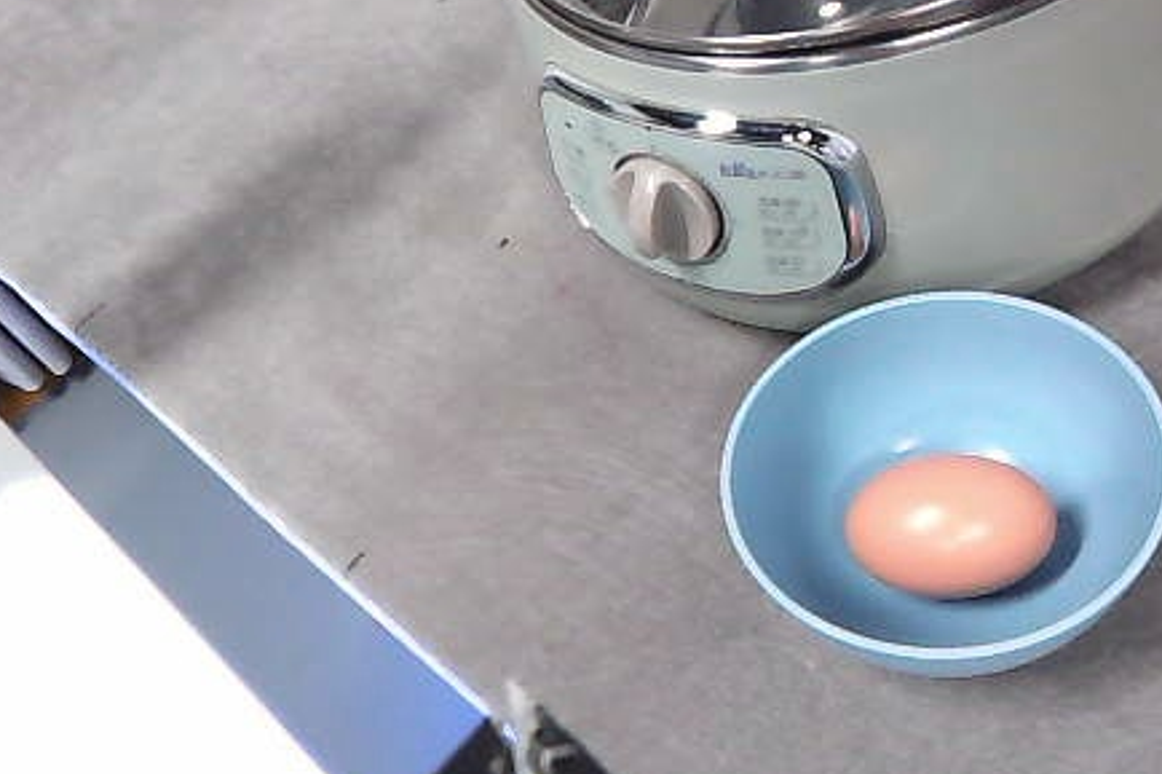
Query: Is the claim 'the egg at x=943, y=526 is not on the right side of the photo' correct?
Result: no
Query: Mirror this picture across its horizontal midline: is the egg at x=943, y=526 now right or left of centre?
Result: right
